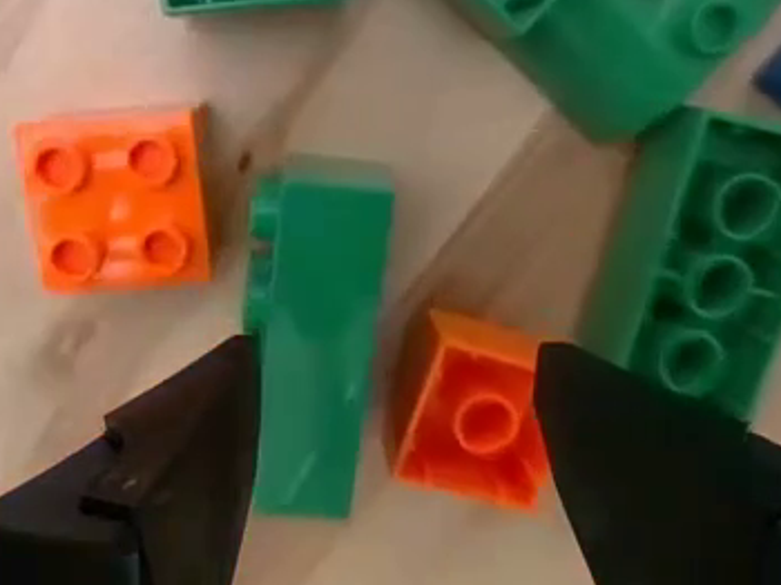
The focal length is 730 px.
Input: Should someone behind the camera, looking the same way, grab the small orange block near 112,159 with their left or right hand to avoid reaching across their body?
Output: left
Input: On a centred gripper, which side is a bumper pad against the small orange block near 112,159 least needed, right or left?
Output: right
